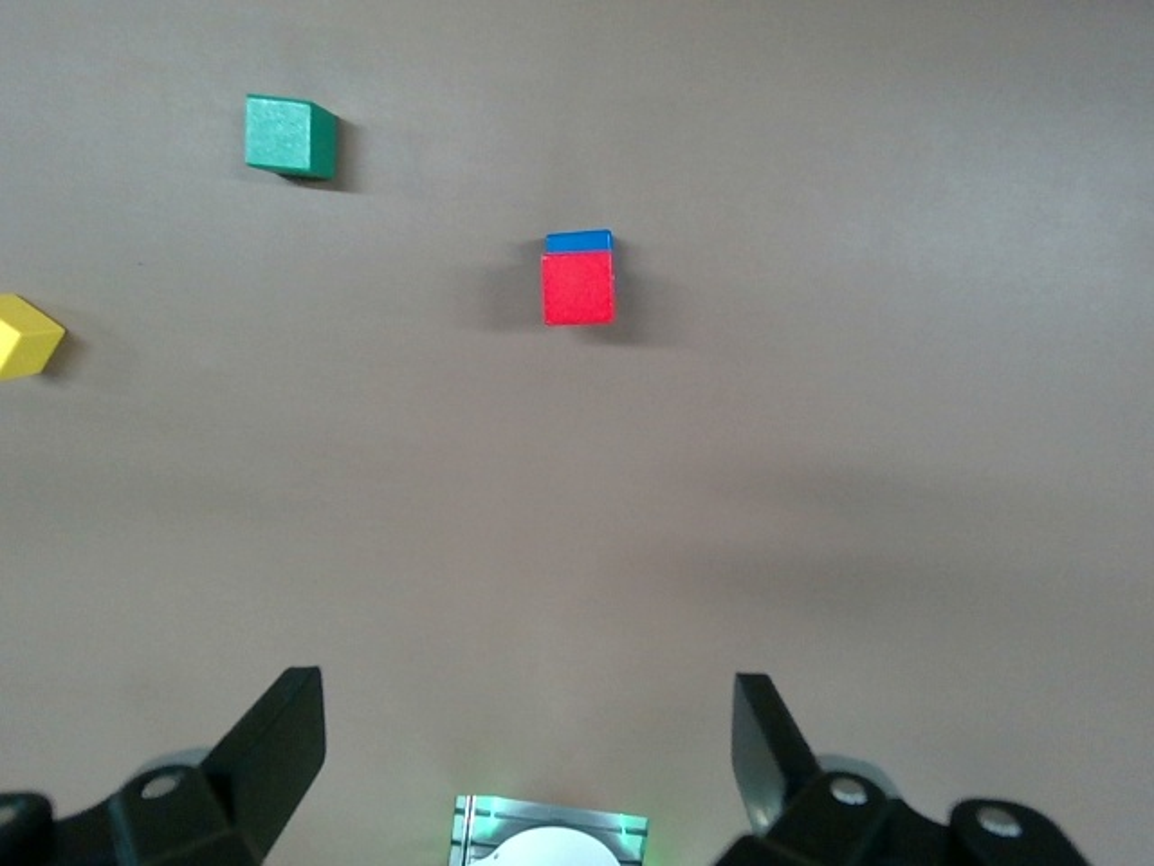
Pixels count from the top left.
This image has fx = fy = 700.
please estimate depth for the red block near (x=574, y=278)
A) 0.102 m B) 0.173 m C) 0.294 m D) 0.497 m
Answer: D
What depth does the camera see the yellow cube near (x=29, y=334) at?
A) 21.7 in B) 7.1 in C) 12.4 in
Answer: A
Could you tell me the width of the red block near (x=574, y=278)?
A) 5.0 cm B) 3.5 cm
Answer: A
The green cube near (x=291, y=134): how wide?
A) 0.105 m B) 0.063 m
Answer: B
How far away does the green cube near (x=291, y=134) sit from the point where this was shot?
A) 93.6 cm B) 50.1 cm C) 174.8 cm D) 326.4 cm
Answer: B
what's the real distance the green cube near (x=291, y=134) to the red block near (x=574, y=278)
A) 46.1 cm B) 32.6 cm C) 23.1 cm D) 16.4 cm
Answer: C
